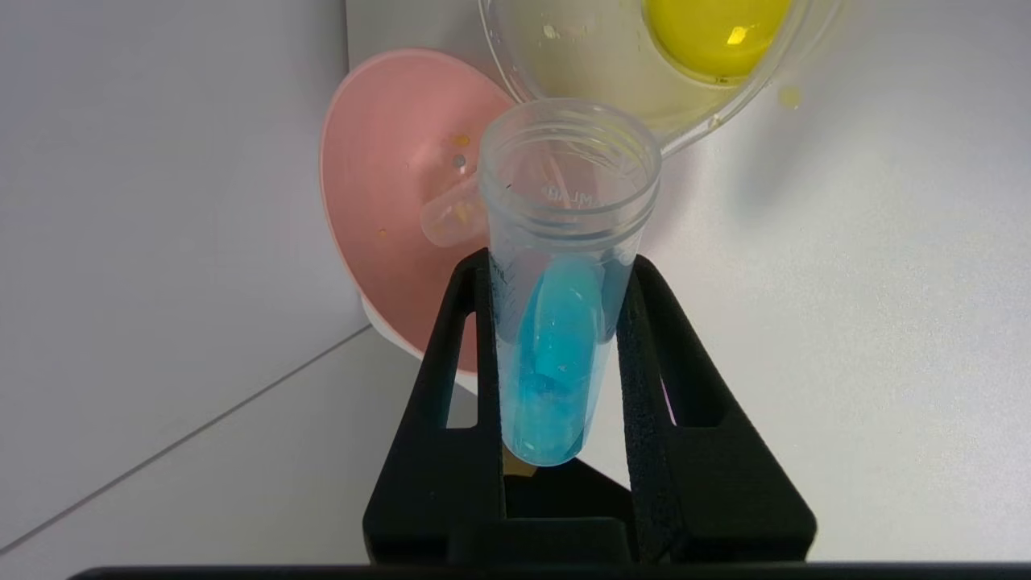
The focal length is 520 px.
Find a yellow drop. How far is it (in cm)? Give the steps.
Location: (714, 35)
Edge pixels: (656, 41), (772, 41)
Apparent size = 772 - 656 = 116 px
True size ≈ 4.4 cm
Depth = focal length · true size / apparent size = 520 · 4.4 / 116 = 19.7 cm
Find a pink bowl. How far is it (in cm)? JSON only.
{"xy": [416, 103], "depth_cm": 25.0}
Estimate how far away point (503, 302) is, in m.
0.12
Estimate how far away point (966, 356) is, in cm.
20.3
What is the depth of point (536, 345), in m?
0.12
